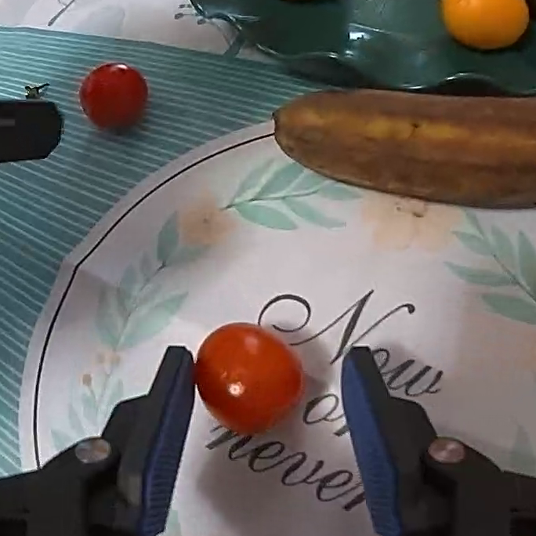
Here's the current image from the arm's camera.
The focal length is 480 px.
Question: If the cherry tomato at pixel (248, 375) and the browned banana at pixel (462, 146) traded places in a tray, with the cherry tomato at pixel (248, 375) moving to where the browned banana at pixel (462, 146) is, which way in the image would the cherry tomato at pixel (248, 375) move, left or right?
Answer: right

Question: When the wrist drifts left in the image from above the browned banana at pixel (462, 146), is it going toward or away from the cherry tomato at pixel (248, 375)?
Answer: toward

Question: Sliding the camera sideways to get the green plate at pixel (392, 41) out of the shot quickest, which way should it move, left or right?
Answer: left

